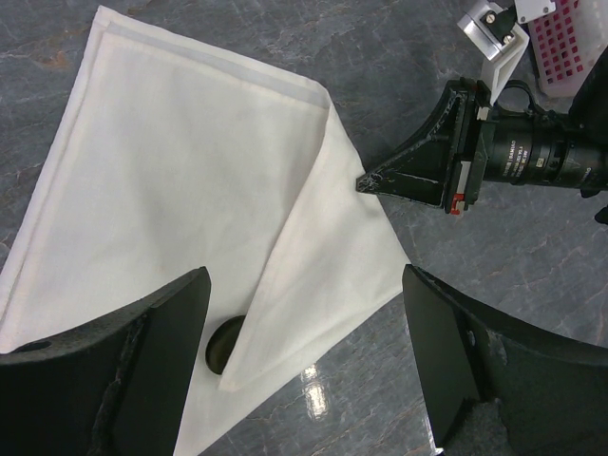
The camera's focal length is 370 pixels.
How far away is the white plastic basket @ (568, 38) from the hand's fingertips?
44.9cm
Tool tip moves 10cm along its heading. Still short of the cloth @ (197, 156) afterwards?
yes
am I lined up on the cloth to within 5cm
no
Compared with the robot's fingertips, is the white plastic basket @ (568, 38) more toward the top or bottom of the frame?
top
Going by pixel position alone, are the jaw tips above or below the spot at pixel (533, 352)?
above
